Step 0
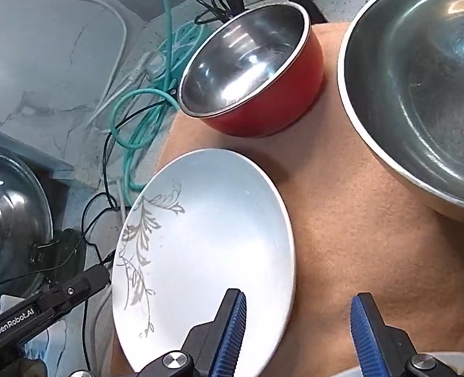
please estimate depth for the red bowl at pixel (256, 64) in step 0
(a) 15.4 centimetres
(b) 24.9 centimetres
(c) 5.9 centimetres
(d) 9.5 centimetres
(b)

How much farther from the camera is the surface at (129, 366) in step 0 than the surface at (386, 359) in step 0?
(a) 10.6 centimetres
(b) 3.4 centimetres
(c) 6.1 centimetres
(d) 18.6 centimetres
(d)

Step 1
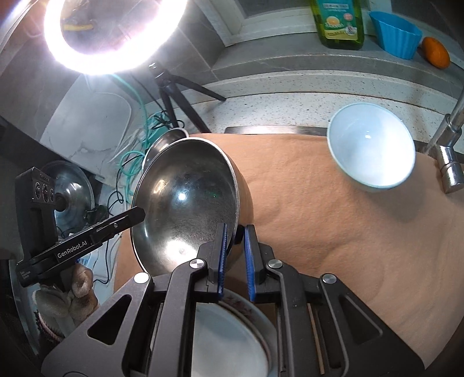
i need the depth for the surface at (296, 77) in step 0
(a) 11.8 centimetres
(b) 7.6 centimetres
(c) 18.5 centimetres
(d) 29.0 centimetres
(c)

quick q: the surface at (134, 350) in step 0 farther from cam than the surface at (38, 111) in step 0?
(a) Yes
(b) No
(b)

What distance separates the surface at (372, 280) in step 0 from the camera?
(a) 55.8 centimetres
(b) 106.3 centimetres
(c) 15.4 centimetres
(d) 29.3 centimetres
(c)

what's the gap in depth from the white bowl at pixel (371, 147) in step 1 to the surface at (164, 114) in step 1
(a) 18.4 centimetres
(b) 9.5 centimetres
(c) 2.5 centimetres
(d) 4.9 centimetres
(a)

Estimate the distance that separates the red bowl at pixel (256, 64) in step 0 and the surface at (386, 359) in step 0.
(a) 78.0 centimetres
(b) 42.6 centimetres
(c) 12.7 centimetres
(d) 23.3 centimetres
(d)

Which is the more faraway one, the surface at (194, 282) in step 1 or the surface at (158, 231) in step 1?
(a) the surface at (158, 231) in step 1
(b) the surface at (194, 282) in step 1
(a)

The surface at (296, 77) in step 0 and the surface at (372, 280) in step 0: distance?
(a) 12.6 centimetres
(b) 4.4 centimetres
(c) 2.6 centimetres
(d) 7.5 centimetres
(a)

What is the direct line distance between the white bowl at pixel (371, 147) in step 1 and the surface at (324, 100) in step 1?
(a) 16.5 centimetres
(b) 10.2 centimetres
(a)

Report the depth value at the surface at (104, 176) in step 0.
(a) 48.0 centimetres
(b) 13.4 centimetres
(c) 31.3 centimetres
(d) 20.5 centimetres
(a)

